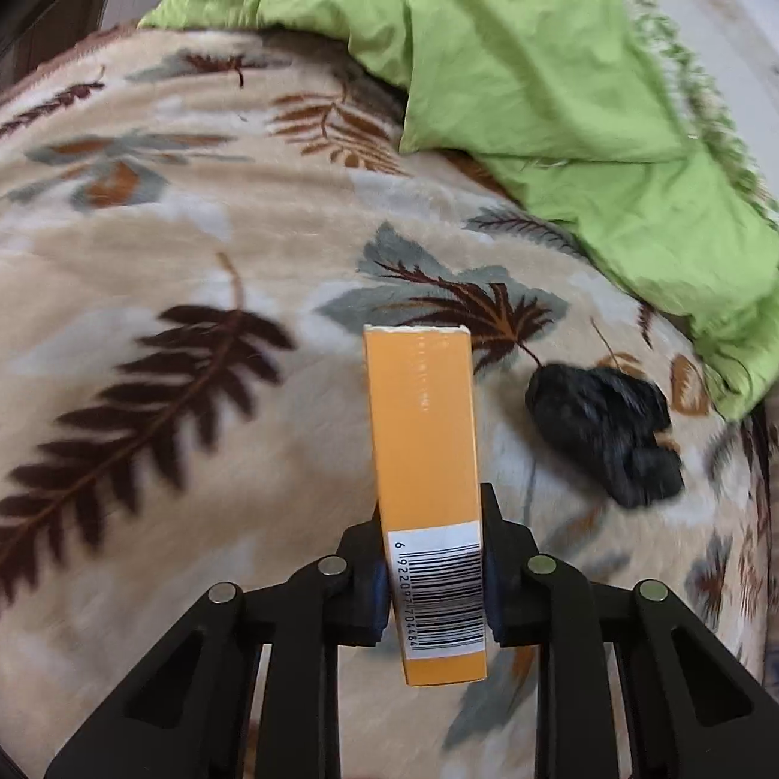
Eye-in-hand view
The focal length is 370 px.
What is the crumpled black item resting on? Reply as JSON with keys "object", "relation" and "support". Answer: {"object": "crumpled black item", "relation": "on", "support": "leaf-patterned blanket"}
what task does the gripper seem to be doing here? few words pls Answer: picking up or placing a small box
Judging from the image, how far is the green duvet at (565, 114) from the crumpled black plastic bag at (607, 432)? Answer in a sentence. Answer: I get 28 centimeters.
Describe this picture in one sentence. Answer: A black two-finger gripper holds a narrow orange box with a barcode label above a beige leaf-patterned blanket, with a crumpled black item and bright green fabric nearby.
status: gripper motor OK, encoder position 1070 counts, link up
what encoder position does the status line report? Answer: 1070 counts
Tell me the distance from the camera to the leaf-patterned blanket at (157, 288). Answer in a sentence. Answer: The camera is 12 centimeters from the leaf-patterned blanket at (157, 288).
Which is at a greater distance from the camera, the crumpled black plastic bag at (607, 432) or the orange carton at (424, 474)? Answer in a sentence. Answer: The crumpled black plastic bag lies farther out.
